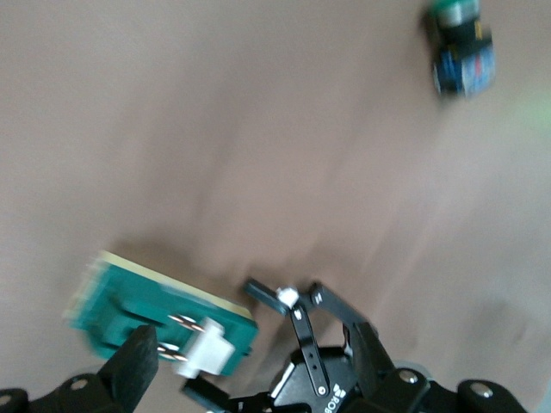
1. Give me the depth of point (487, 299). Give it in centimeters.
about 39.3 centimeters
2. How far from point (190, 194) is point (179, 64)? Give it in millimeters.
about 82 millimeters
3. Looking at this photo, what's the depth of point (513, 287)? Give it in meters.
about 0.407 meters
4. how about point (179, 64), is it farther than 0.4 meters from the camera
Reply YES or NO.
NO
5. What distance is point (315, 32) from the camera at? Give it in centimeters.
about 23.1 centimeters
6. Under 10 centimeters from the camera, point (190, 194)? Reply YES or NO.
NO
